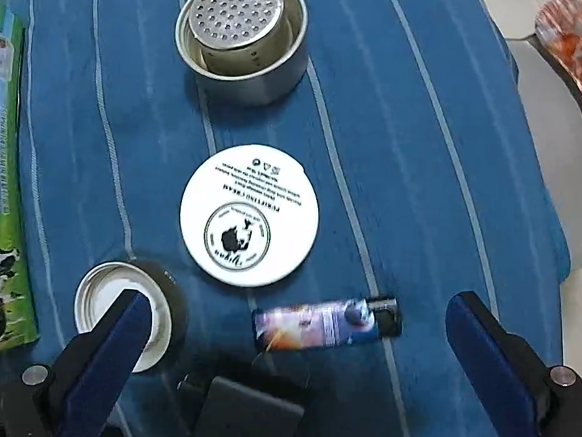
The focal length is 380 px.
approx. length of the lighter at x=329, y=322: 3.2 in.
